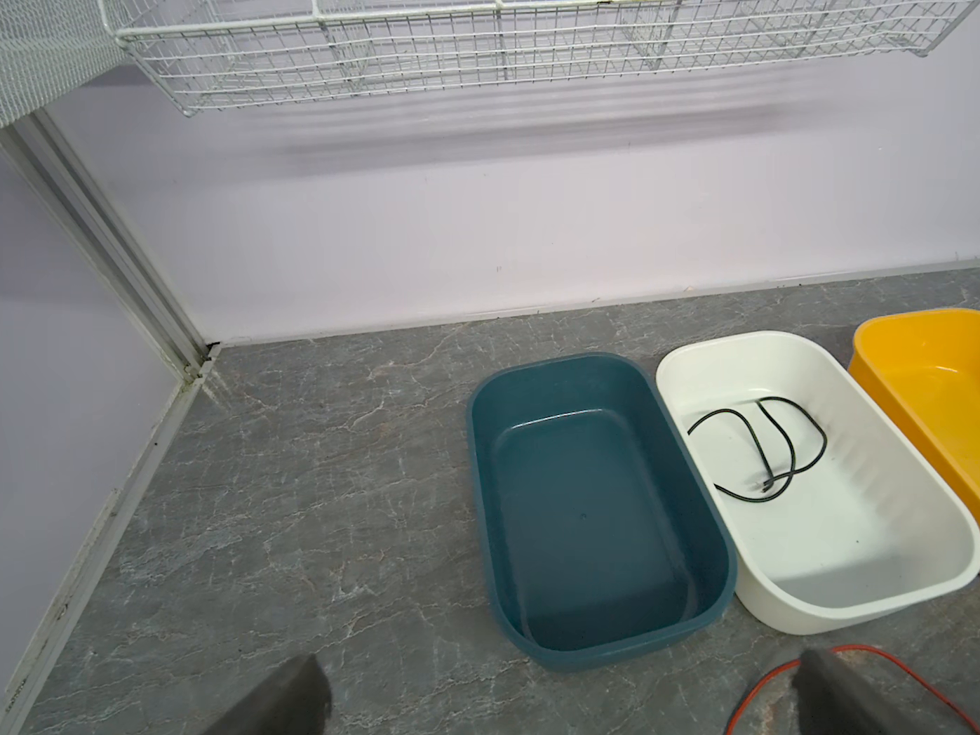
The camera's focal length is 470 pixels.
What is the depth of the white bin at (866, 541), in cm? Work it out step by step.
True span: about 25.1 cm
Edges: (769, 331), (878, 616)
Span in pixels = sqrt((878 - 769)^2 + (616 - 331)^2) = 305 px
Distance = focal length * true span / span in pixels = 470 * 25.1 / 305 = 38.7 cm
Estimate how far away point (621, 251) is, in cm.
59.5
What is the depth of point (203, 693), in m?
0.333
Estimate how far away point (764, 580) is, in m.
0.298
